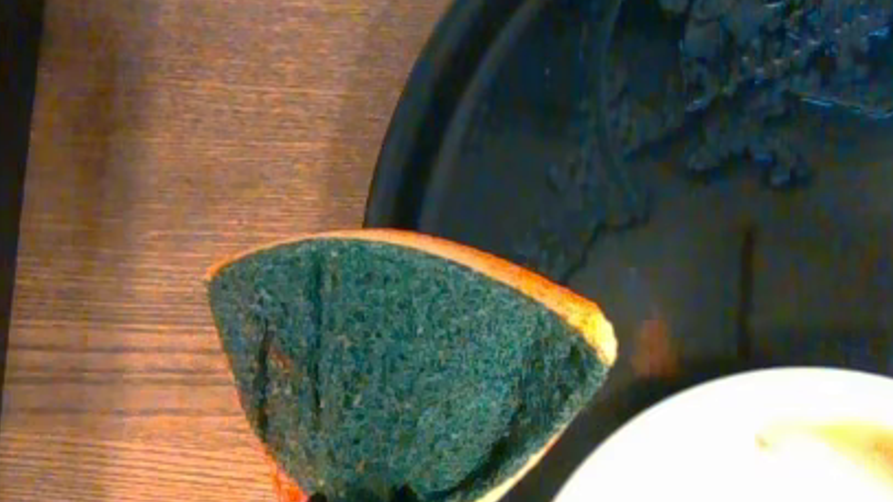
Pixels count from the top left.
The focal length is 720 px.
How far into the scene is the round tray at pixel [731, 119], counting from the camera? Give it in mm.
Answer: 233mm
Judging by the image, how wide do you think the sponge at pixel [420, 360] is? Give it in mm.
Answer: 36mm
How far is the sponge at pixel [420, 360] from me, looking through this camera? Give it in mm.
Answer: 91mm
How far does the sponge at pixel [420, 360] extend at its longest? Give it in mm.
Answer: 51mm
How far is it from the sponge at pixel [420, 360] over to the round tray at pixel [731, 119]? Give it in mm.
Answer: 192mm
